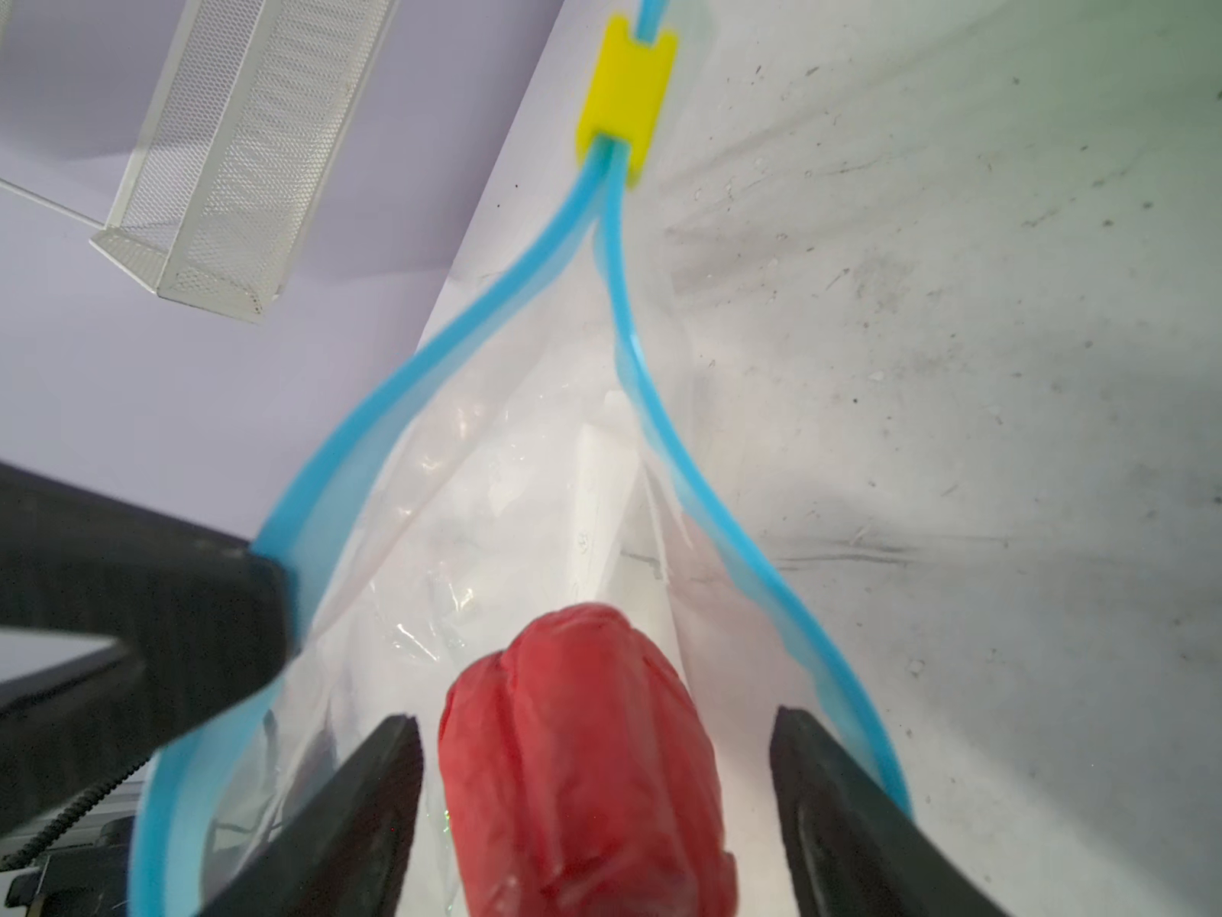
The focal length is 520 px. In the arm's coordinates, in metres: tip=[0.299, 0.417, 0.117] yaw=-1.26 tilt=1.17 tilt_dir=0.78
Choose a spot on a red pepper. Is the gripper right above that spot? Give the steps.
Red pepper: pixel (580, 761)
Going straight down, the gripper lands at: (583, 737)
Error right in the picture ≈ 0.010 m
Error up in the picture ≈ -0.003 m
Picture right, in the arm's axes = (cos(yaw), sin(yaw)) = (cos(-1.26), sin(-1.26)) = (0.306, -0.952)
Picture up, in the arm's axes = (-sin(yaw), cos(yaw)) = (0.952, 0.306)
Move = error right · picture right + error up · picture up = 0.010 · (0.306, -0.952) + (-0.003) · (0.952, 0.306) = (0.000, -0.010) m
Goal = tip + move = (0.299, 0.417) + (0.000, -0.010) = (0.299, 0.407) m
Distance to move = √(0.000² + (-0.010)²) = 0.010 m
Lined up (within 0.02 m)? 0.010 < 0.02, so yes
